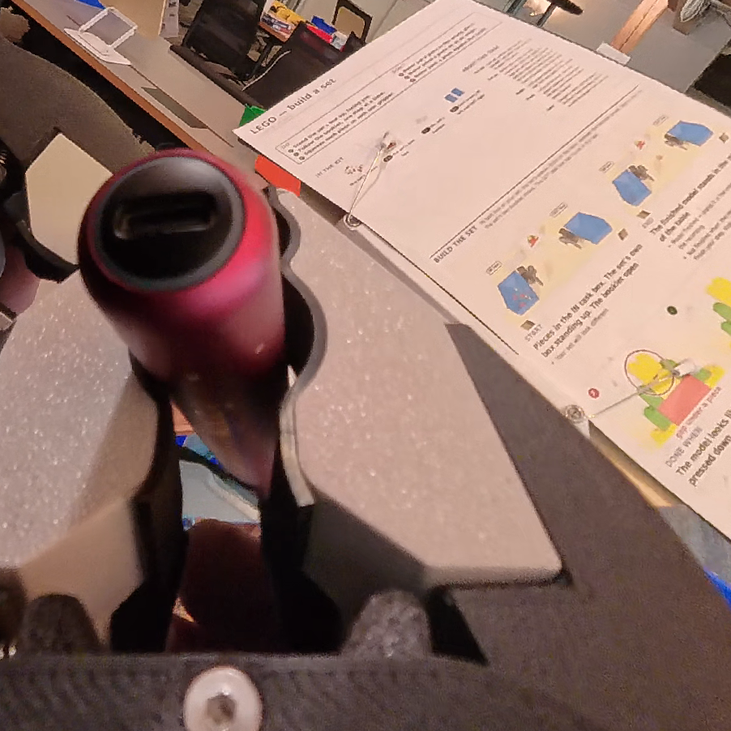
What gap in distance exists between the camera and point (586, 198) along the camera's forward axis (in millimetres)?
506

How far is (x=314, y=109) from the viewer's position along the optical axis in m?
0.534

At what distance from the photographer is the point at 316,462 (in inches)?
3.03

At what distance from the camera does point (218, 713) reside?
5.6cm

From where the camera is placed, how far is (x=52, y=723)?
0.163 ft

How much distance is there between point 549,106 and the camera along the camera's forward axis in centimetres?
54.3

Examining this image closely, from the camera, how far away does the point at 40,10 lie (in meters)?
1.961

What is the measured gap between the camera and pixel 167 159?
6.6 cm

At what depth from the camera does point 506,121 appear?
0.533 meters
